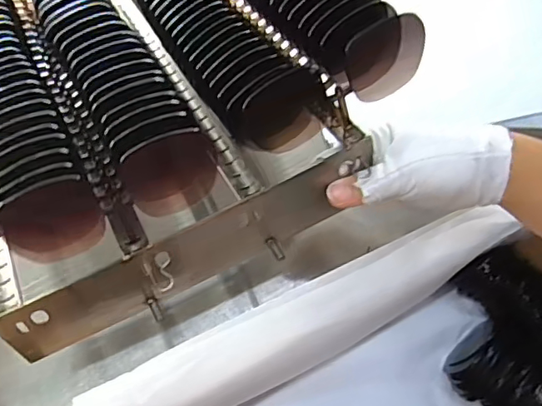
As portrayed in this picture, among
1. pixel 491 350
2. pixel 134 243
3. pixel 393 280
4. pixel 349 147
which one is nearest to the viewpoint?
pixel 134 243

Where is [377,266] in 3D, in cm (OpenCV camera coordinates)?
(7.7, 4.6, 39.6)

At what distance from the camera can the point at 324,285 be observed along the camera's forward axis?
0.386 meters

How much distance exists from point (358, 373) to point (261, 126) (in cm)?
24.2

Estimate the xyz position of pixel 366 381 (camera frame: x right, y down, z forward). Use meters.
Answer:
(0.082, 0.154, 0.471)

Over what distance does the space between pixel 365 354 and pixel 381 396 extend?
0.120ft

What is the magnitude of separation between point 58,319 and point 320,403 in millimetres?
244

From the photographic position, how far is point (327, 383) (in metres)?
0.465

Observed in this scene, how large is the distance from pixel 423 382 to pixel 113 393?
27.1 cm

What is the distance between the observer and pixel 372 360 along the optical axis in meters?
0.480

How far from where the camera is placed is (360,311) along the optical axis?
0.404 meters

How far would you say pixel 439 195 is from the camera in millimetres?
350

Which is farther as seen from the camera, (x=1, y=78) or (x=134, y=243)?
(x=1, y=78)

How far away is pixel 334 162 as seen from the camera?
1.163ft

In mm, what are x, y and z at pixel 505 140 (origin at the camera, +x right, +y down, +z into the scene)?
(147, -39, 347)

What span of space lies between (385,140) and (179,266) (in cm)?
15.6

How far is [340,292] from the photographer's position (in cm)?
39.2

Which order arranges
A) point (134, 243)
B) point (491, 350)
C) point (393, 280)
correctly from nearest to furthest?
point (134, 243), point (393, 280), point (491, 350)

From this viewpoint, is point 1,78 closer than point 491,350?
Yes

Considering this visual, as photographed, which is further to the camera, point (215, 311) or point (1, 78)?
point (215, 311)

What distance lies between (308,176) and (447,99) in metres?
0.254

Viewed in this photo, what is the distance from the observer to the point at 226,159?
34.8 cm

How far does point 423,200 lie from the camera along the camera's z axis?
13.90 inches
